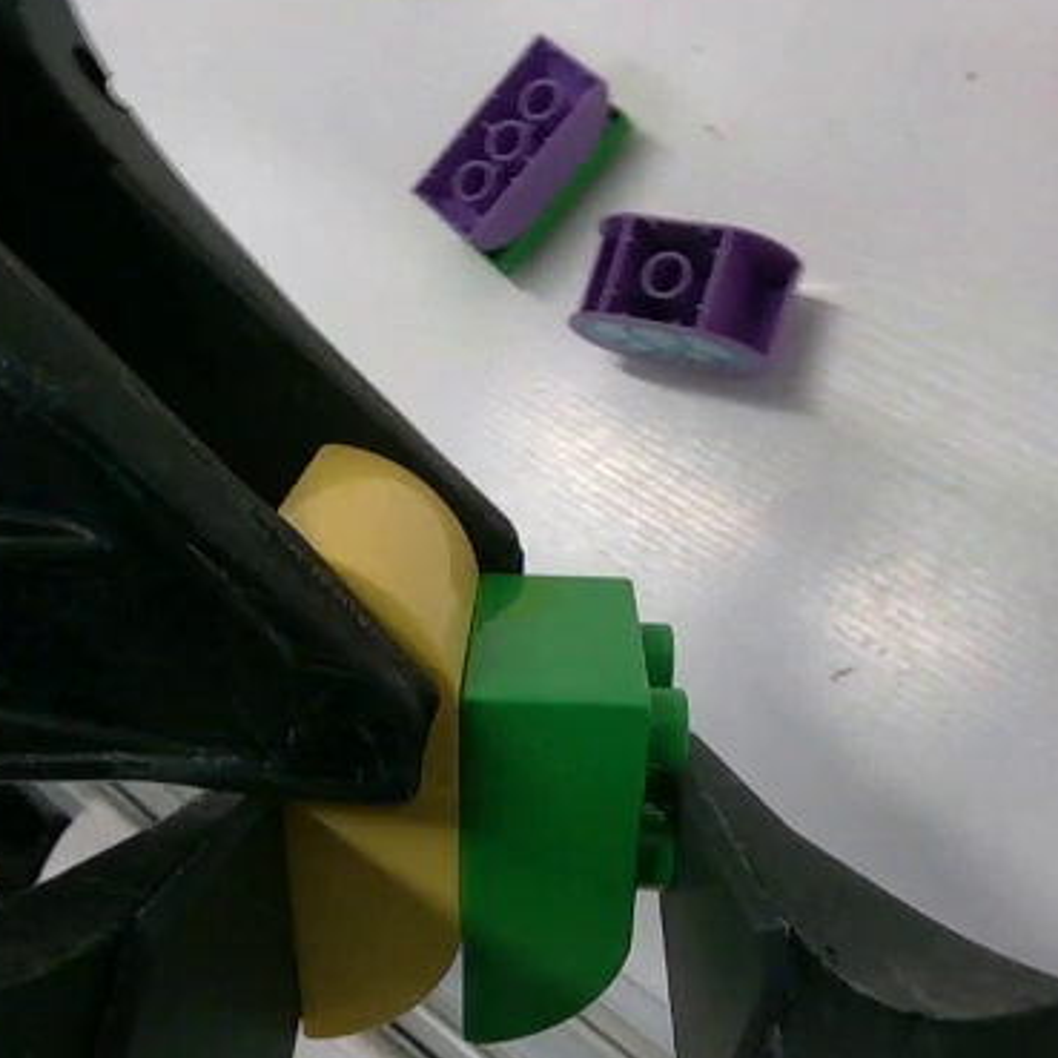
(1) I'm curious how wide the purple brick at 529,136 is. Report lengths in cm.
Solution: About 3.7 cm across.
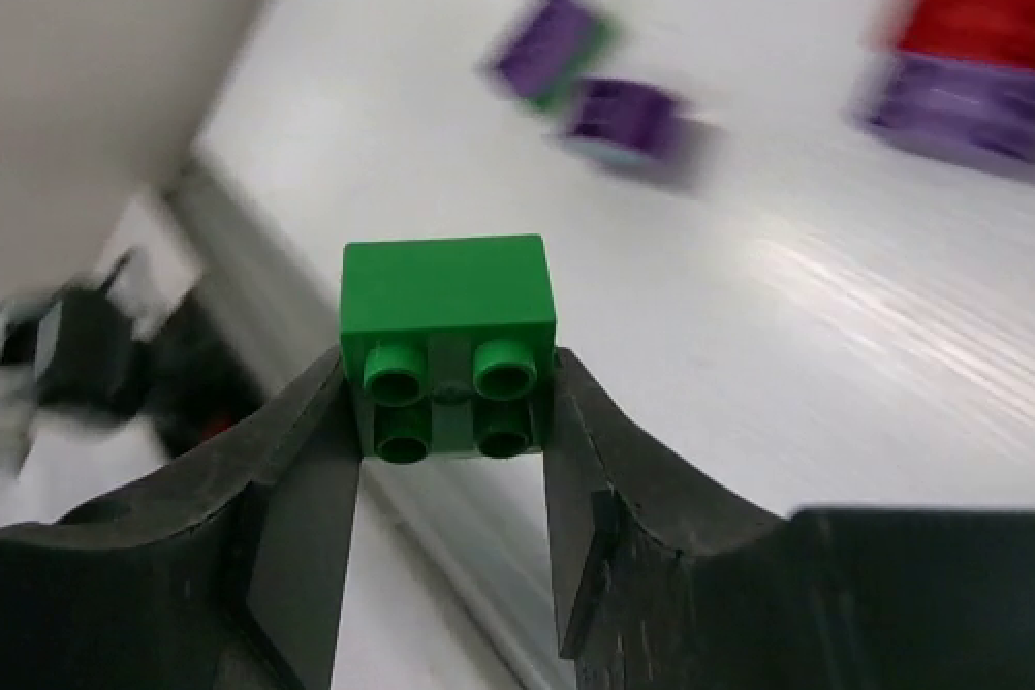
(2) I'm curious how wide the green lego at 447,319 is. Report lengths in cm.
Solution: About 3.2 cm across.
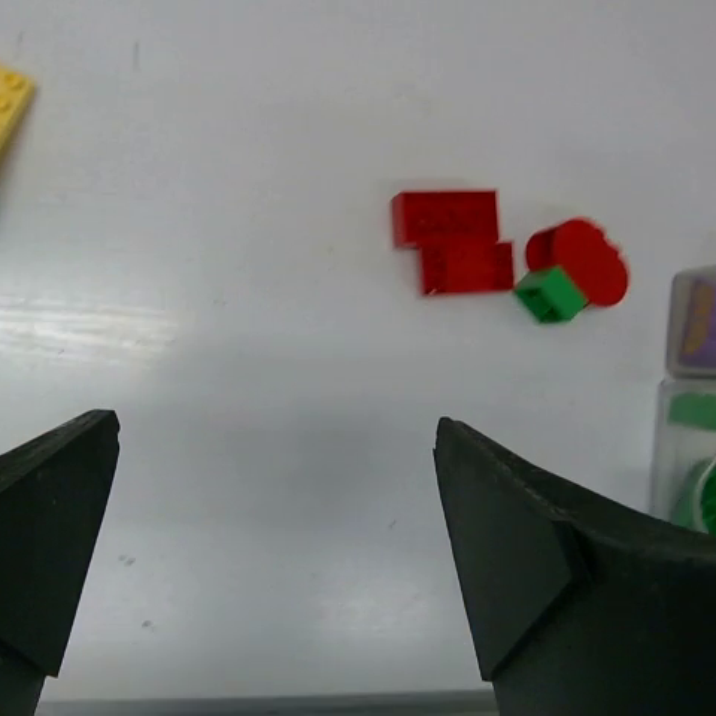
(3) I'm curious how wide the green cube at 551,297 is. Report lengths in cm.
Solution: About 3.8 cm across.
